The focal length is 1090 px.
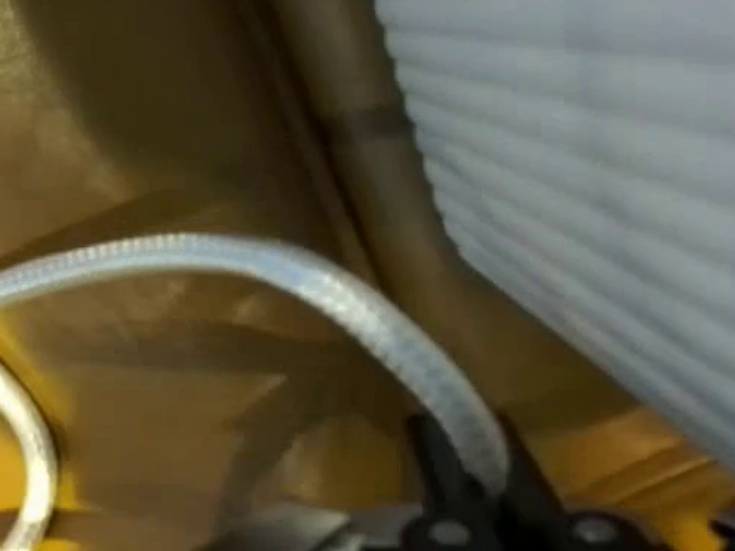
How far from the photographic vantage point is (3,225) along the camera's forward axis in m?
0.210

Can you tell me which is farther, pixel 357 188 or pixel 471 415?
pixel 357 188

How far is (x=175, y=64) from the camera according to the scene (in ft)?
0.691

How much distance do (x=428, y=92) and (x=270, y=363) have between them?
67 mm

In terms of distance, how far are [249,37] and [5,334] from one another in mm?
76

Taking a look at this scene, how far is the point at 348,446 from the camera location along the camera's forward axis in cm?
23.2

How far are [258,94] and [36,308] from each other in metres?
0.061

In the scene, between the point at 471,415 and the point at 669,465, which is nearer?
the point at 471,415

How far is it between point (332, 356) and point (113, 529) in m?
0.059

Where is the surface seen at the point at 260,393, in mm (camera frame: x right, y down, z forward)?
(-23, 25, 225)

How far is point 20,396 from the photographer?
0.211 m

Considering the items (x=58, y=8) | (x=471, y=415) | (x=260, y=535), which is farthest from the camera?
(x=58, y=8)

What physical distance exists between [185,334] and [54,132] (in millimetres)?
47

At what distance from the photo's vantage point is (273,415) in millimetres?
226

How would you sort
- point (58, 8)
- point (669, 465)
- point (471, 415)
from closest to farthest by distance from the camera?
1. point (471, 415)
2. point (58, 8)
3. point (669, 465)

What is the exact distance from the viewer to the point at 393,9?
0.196m

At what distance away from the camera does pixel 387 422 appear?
0.761 feet

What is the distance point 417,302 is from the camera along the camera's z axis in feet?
0.750

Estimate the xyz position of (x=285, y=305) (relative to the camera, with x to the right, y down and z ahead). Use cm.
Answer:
(-1.7, 0.6, 22.2)

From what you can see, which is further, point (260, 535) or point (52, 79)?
point (52, 79)

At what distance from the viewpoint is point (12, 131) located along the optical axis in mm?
207

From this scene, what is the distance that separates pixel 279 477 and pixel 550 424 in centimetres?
6.1

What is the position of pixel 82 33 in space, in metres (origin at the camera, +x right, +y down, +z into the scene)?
(-0.054, -0.046, 0.207)
